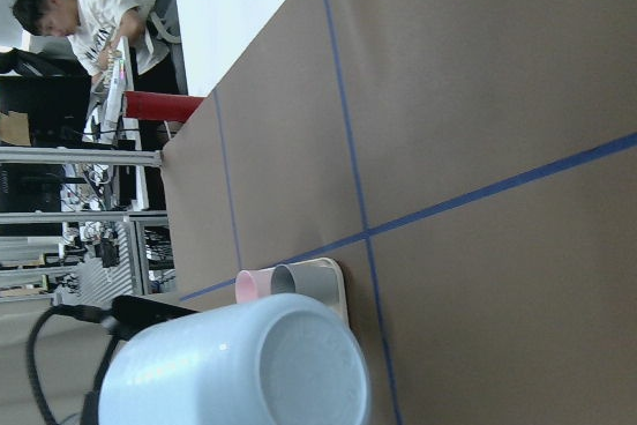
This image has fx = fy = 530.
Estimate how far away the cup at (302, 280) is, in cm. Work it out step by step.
Actual span ~ 9.5 cm
Opposite edges: (273, 275), (337, 287)
Apparent span = sqrt((337 - 273)**2 + (287 - 275)**2) = 65 px
Depth = focal length * actual span / apparent span = 530 * 9.5 / 65 = 77.5 cm
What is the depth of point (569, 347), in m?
0.47
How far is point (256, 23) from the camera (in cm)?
112.7
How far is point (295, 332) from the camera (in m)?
0.27
